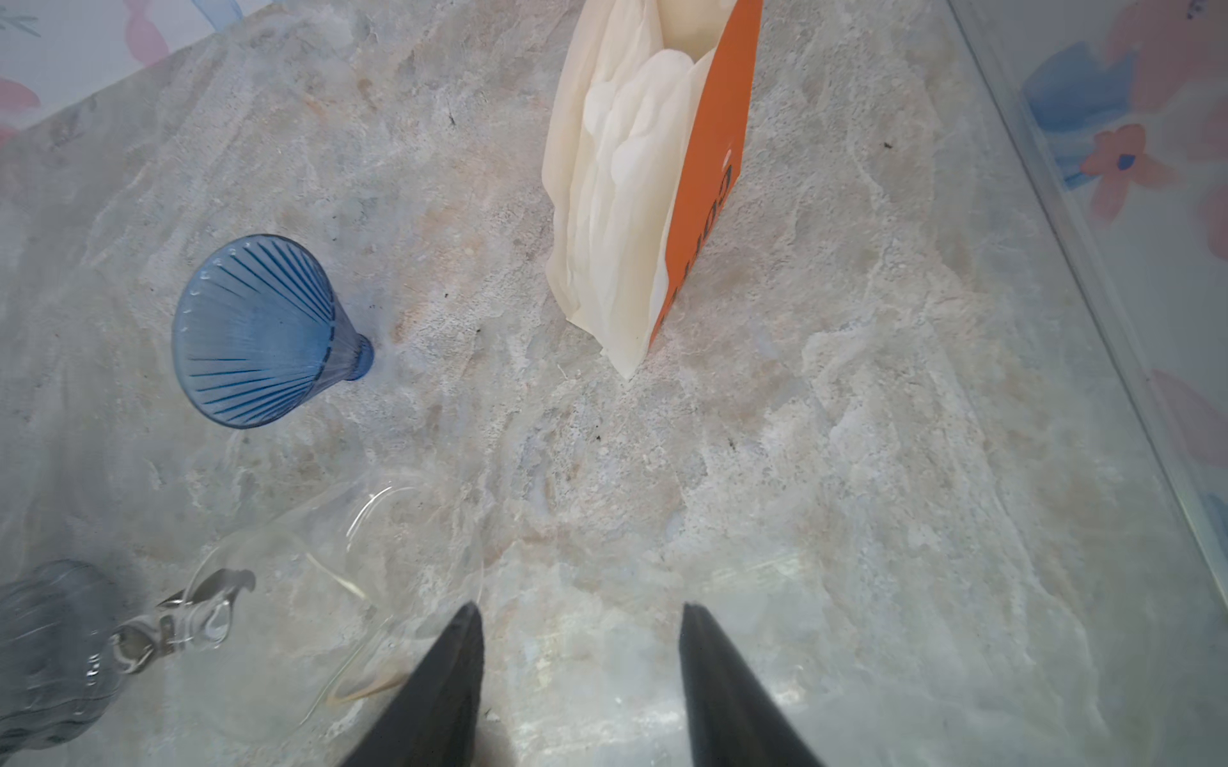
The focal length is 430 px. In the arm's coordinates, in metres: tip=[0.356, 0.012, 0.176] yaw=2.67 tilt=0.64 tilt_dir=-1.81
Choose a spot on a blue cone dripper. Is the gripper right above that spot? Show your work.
Blue cone dripper: at (266, 342)
Going straight down, the gripper lands at: (625, 517)
Offset right in the image ≈ -0.207 m
Offset up in the image ≈ 0.099 m
Image right, in the arm's axes = (cos(yaw), sin(yaw)) = (cos(2.67), sin(2.67)) = (-0.891, 0.454)
Image up, in the arm's axes = (-sin(yaw), cos(yaw)) = (-0.454, -0.891)
Move = offset right × image right + offset up × image up = -0.207 × (-0.891, 0.454) + 0.099 × (-0.454, -0.891) = (0.139, -0.182) m
New position = tip + move = (0.356, 0.012) + (0.139, -0.182) = (0.495, -0.170) m
Distance to move = √(0.139² + (-0.182)²) = 0.229 m
Lined up (within 0.02 m)? 0.229 ≥ 0.02, so no
